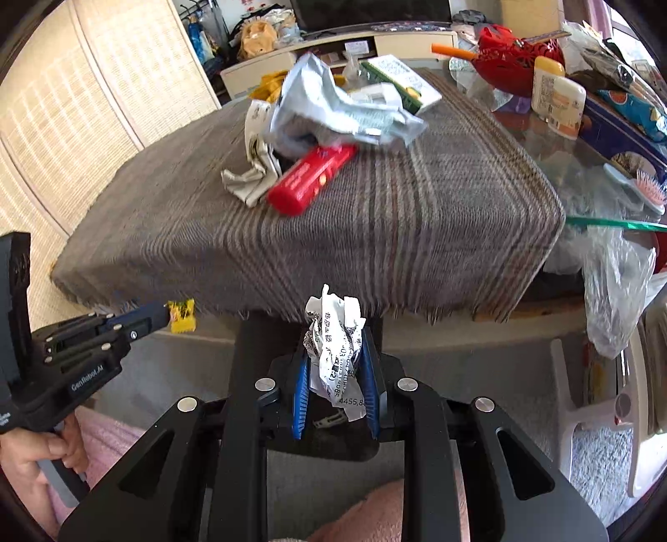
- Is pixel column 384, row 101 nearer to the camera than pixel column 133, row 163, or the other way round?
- pixel column 384, row 101
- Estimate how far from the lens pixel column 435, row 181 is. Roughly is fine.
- 18 cm
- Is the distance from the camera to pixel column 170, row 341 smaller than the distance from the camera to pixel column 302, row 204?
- no
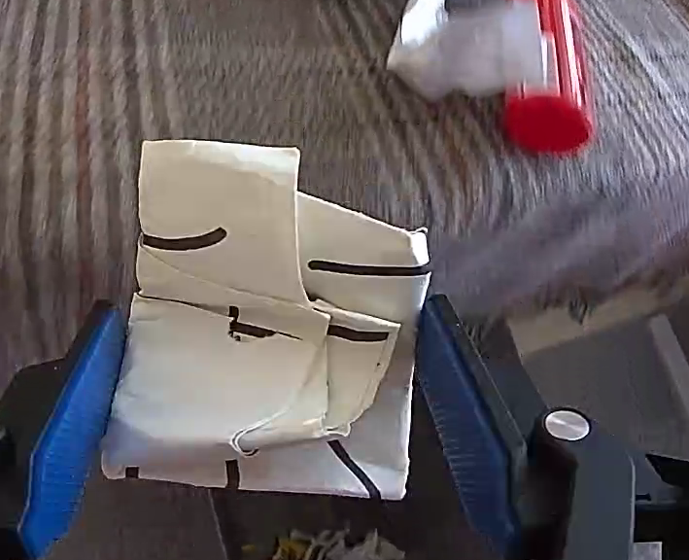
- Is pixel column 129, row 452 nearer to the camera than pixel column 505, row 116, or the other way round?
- pixel column 129, row 452
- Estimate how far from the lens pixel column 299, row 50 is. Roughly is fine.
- 21 cm
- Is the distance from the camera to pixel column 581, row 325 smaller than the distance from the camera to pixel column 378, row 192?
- no
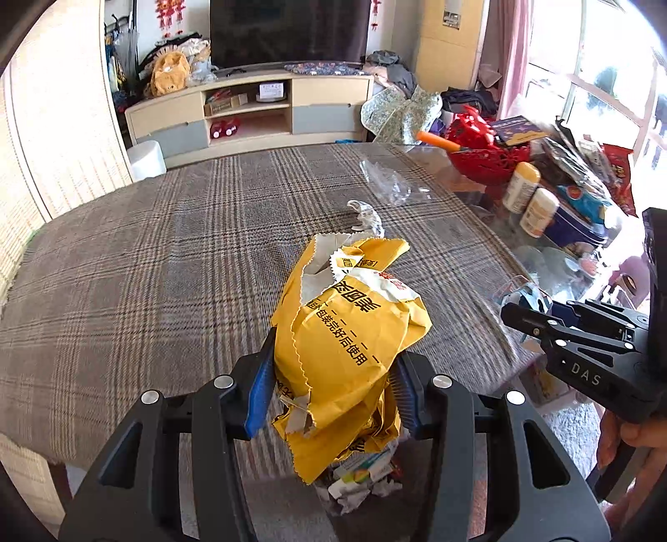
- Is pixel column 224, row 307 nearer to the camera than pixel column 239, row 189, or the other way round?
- pixel column 224, row 307
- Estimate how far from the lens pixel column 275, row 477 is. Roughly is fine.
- 15 cm
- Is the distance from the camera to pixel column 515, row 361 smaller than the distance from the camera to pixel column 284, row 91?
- yes
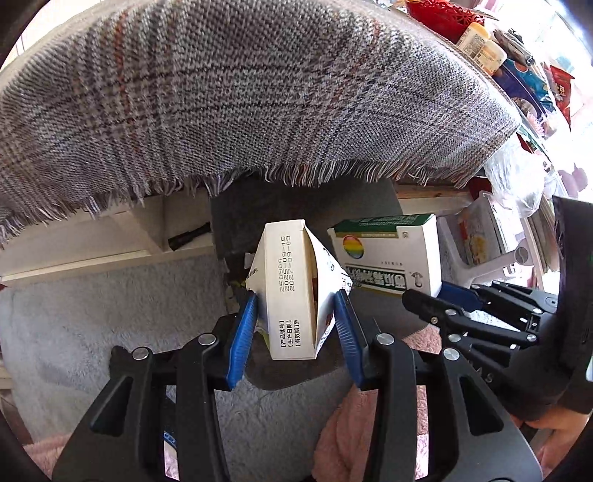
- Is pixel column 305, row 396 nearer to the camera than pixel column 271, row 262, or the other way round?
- pixel column 271, row 262
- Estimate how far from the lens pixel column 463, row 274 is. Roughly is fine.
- 50 cm
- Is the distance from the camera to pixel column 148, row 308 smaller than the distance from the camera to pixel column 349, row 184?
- no
